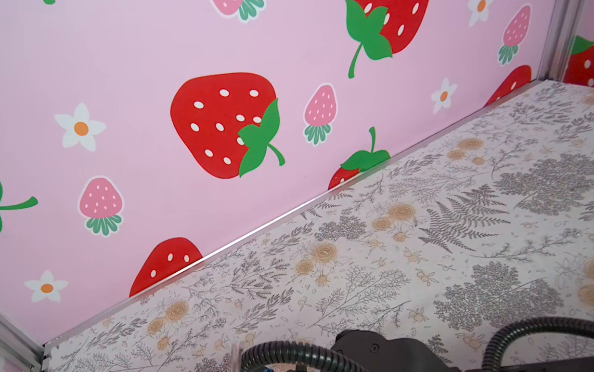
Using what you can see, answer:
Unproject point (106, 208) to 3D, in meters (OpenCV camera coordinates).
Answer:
(-0.310, 0.033, 0.478)

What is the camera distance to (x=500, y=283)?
1.489 feet

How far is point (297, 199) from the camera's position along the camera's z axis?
2.200ft

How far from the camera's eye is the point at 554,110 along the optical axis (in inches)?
28.72

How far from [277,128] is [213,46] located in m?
0.169

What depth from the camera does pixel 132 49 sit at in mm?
425

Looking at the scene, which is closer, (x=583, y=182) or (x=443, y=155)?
(x=583, y=182)

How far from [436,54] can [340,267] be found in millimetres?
433

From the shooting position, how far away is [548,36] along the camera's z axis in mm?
827

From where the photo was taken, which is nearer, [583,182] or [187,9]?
[187,9]

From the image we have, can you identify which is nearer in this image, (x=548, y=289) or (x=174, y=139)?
(x=548, y=289)

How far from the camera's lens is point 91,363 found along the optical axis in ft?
1.435

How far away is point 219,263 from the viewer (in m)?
0.562

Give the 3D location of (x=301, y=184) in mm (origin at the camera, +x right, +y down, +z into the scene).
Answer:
(3, 1, 660)

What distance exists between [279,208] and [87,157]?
358 mm

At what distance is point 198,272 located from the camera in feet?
1.814

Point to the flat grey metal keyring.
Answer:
(235, 366)

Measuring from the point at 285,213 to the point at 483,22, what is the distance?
1.640 feet
